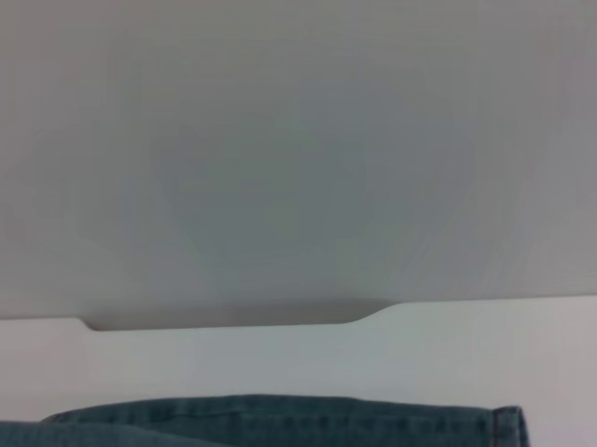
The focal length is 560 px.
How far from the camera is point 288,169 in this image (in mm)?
416

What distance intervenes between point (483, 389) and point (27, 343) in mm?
504

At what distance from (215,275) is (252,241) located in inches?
2.81

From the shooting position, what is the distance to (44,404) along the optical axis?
0.556 metres

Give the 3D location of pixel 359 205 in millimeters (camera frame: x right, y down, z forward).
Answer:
(41, -15, 426)

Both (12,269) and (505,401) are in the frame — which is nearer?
(505,401)

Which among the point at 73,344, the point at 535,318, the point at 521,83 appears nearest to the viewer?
the point at 521,83

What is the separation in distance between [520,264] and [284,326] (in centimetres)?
21.9

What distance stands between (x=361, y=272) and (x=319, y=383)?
99mm

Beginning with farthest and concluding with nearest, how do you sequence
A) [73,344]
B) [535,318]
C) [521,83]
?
[73,344], [535,318], [521,83]

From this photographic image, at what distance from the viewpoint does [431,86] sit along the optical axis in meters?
0.341

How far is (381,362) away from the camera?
463 mm

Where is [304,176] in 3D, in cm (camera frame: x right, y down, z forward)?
(0.0, -3.6, 41.7)

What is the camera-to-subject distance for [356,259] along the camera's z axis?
473 millimetres

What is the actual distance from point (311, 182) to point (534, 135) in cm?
15.5

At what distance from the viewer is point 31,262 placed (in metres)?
0.579

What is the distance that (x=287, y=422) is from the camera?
1.457 ft

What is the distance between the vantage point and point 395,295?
1.638 ft

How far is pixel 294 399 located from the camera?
1.509 feet

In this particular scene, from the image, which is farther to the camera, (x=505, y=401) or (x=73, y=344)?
(x=73, y=344)

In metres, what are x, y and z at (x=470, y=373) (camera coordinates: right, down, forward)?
(0.125, 0.112, 0.428)

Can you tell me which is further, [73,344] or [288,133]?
[73,344]

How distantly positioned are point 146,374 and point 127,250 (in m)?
0.121
